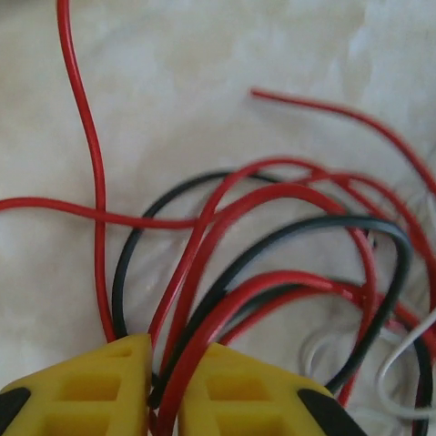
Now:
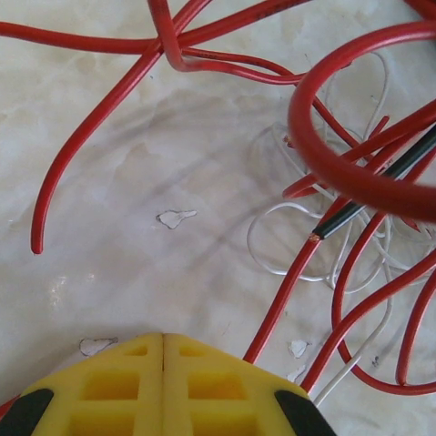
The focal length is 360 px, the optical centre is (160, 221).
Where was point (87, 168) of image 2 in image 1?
hidden
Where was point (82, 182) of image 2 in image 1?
hidden
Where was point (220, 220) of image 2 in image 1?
hidden
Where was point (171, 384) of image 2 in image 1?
on the gripper
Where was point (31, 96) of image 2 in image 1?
[49, 296]
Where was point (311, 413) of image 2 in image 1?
on the gripper
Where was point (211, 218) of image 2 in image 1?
hidden
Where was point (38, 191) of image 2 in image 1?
hidden
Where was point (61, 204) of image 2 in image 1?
hidden
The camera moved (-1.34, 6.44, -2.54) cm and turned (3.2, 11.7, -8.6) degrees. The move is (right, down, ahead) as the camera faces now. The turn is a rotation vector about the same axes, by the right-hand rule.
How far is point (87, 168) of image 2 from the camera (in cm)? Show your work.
In image 1: hidden, so can't triangulate
Estimated depth ≈ 12.5 cm
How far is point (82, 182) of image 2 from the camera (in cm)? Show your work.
In image 1: hidden, so can't triangulate
Estimated depth ≈ 12.3 cm
